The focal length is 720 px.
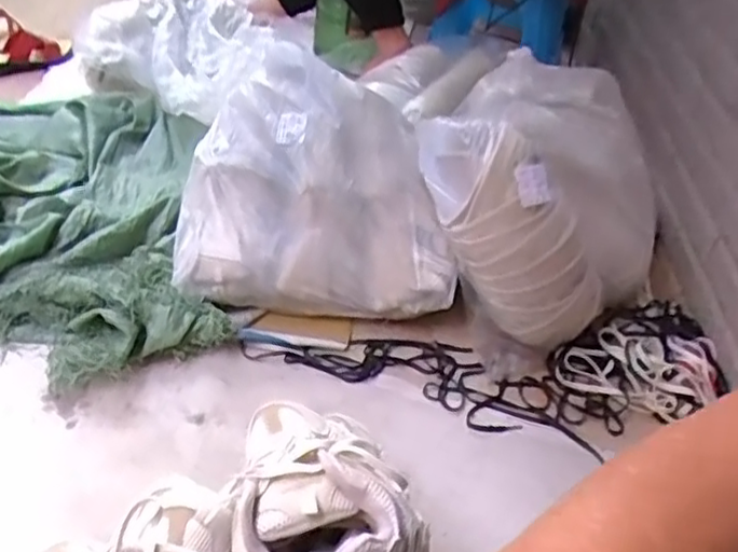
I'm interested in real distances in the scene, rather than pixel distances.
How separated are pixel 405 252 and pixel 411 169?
0.129 metres

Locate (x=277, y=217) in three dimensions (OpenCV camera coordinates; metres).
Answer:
(-0.132, -0.085, 1.047)

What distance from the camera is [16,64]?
5.797 ft

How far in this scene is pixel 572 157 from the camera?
1.019 m

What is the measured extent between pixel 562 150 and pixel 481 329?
0.276 meters

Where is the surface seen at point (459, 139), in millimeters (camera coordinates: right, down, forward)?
(130, -197, 1042)

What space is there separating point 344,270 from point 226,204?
0.197 meters

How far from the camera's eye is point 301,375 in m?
1.005

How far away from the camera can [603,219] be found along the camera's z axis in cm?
108.6

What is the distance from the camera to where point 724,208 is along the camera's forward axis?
110.3 cm

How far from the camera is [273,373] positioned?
39.41 inches

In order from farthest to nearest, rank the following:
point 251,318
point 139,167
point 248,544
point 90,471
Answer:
point 139,167 → point 251,318 → point 90,471 → point 248,544

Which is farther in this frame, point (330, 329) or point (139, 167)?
point (139, 167)

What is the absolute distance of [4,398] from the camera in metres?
0.938

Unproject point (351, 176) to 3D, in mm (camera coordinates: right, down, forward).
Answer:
(-26, -147, 1065)

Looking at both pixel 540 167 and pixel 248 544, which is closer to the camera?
pixel 248 544

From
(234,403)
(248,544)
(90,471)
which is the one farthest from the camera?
(234,403)

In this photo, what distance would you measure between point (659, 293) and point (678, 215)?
19.7 cm

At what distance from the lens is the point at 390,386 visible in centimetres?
100.6

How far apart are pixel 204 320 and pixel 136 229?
0.254 m

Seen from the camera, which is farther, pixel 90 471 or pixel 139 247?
pixel 139 247

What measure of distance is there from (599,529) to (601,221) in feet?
2.990

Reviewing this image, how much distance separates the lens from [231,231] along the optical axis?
102.9cm
